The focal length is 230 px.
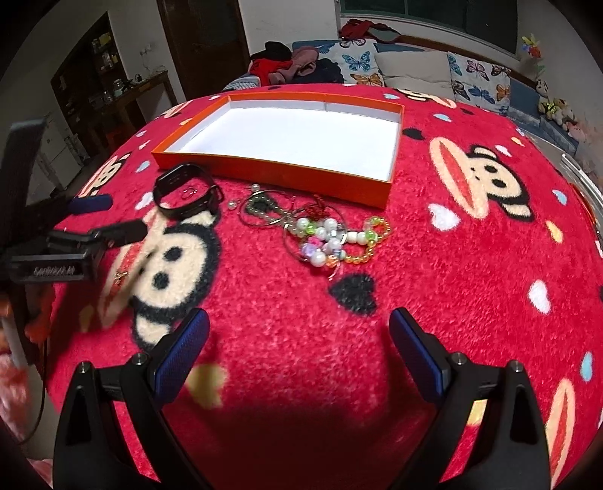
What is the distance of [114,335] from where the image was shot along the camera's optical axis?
13.5 centimetres

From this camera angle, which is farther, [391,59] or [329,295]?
[391,59]

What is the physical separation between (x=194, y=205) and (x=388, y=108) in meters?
0.279

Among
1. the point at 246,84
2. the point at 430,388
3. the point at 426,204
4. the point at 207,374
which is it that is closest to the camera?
the point at 430,388

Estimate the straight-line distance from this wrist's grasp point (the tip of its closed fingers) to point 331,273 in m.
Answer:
0.038

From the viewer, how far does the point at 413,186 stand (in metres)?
0.202

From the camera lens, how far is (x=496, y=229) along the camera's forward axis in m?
0.159

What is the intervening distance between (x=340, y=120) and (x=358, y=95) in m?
0.141

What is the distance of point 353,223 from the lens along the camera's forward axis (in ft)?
0.598

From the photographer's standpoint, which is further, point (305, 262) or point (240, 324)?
point (305, 262)

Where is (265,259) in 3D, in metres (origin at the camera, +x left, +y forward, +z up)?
(0.027, 0.166, -0.010)

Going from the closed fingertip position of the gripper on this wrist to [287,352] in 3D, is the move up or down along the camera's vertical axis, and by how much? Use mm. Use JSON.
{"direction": "down", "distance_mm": 26}

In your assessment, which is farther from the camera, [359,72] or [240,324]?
[359,72]

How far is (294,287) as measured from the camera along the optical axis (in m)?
0.151

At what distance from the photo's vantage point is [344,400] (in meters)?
0.104

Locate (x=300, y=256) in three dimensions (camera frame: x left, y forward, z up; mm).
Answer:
(2, 168, -8)

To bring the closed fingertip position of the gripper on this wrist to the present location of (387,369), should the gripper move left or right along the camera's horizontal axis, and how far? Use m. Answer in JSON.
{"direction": "right", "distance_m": 0.048}

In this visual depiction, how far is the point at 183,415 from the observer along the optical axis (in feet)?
0.333

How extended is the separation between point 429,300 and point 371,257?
0.053 metres

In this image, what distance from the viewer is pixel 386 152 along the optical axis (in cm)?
23.3

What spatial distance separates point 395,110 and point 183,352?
0.347 meters

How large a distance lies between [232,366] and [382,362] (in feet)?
0.290

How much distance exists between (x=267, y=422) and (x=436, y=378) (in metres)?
0.093

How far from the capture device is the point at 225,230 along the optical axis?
0.187 meters

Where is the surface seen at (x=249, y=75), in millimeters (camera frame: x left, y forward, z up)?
(339, 1160, 1086)

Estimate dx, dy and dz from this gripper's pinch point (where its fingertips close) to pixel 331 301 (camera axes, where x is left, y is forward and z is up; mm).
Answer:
(-18, 13, 1)

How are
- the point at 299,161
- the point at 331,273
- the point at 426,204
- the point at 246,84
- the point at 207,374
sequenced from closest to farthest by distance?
1. the point at 207,374
2. the point at 331,273
3. the point at 426,204
4. the point at 299,161
5. the point at 246,84
